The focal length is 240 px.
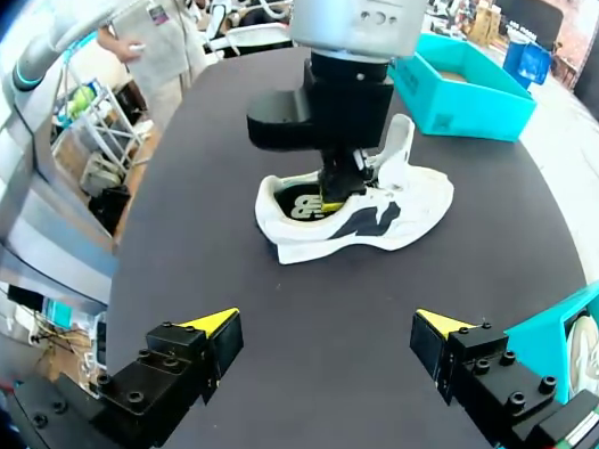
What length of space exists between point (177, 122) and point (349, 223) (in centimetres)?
57.8

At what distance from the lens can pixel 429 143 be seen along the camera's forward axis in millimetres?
421

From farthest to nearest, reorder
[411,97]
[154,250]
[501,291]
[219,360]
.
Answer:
[411,97], [154,250], [501,291], [219,360]

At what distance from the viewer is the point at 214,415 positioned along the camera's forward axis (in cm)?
23.9

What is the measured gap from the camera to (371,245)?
0.33 metres

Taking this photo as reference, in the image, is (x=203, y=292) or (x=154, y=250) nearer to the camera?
(x=203, y=292)

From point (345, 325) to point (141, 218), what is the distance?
431 mm

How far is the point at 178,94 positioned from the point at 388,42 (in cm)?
107.1

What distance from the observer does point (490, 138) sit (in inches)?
16.19

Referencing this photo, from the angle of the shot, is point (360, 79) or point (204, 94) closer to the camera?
point (360, 79)

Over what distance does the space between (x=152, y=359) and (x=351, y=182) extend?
0.585 ft

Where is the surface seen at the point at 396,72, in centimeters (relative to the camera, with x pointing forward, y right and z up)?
(49.7, 24.1, 40.1)

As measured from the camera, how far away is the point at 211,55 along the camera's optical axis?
5.425ft

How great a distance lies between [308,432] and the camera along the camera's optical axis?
0.719ft

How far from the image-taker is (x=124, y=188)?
4.971 ft

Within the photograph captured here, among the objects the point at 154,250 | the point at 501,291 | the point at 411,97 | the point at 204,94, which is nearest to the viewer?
the point at 501,291

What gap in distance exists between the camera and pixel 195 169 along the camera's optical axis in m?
0.46

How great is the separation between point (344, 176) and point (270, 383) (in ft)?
0.87

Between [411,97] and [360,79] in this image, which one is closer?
[360,79]

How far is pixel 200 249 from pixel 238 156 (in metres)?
0.20

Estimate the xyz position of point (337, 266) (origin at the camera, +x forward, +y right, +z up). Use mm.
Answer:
(325, 52, -58)

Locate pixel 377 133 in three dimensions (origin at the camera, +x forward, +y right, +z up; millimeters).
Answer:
(181, 63, 76)

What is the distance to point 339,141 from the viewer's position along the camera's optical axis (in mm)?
184
